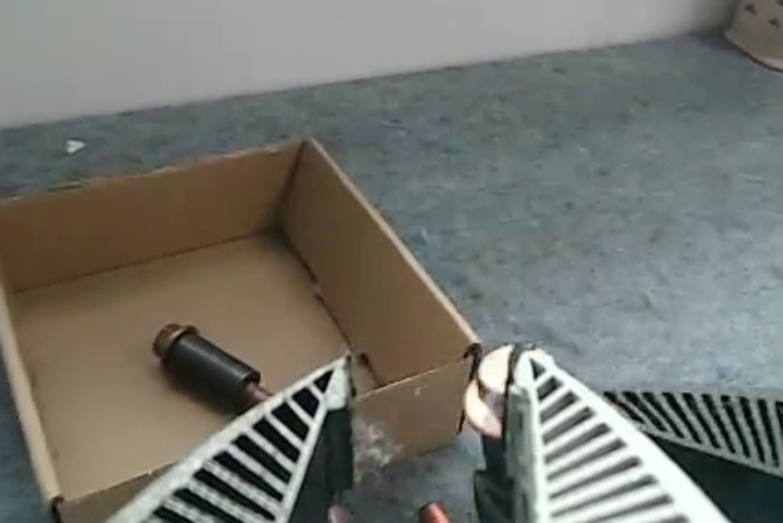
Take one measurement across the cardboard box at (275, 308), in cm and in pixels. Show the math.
Physical size ≈ 15.1 cm
Edges: (10, 380), (421, 269)
Apparent size = √((421 - 10)² + (380 - 269)²) = 426 px
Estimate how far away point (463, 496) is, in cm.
31.1
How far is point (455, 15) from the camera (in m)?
0.548
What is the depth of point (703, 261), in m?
0.434
